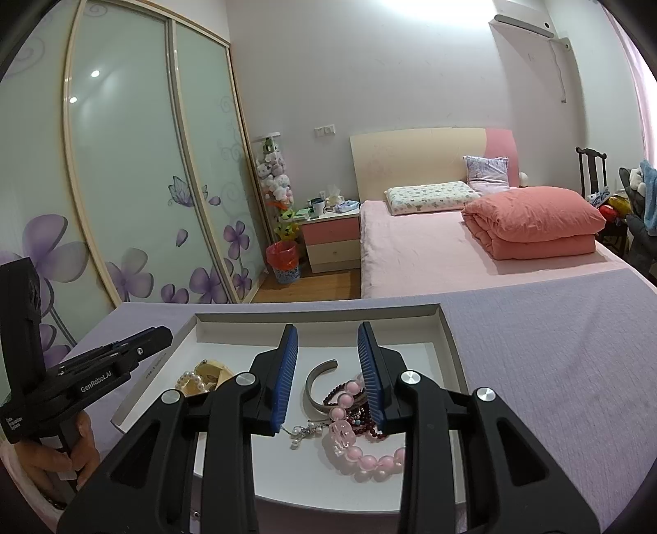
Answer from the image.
(1) How long would a straight line from the silver cuff at (314, 386) to the floral sliding wardrobe at (144, 184) be in m?
Solution: About 1.249 m
(2) What distance is the small pearl charm at (302, 433) from the camera at in m?
Solution: About 0.181 m
(3) The red bin at (283, 258) is how far from the pink bed at (451, 246) in m?
Solution: About 1.234 m
(4) How much distance separates the camera from the nightstand at (332, 242) in m?
Solution: About 1.927 m
